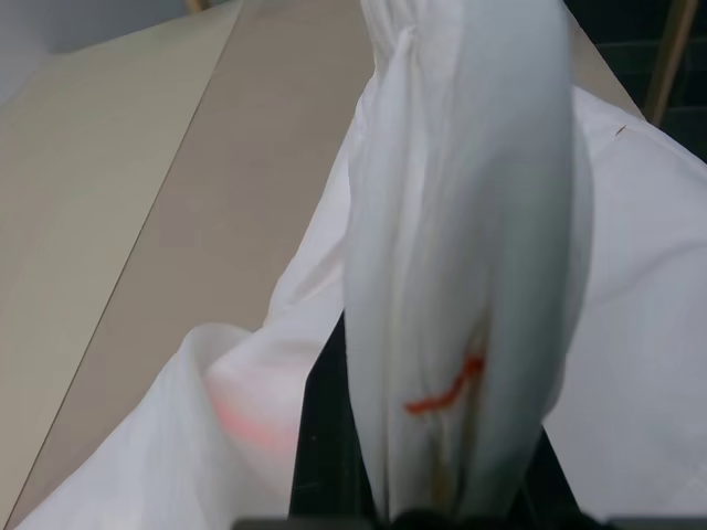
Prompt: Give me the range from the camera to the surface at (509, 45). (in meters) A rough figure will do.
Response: Roughly 0.07m.

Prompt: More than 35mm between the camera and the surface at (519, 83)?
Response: Yes.

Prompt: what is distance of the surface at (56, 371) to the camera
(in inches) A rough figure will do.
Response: Roughly 12in.

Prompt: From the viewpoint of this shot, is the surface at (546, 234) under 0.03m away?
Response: No.

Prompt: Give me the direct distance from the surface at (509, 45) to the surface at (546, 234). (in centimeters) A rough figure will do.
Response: Roughly 3cm.

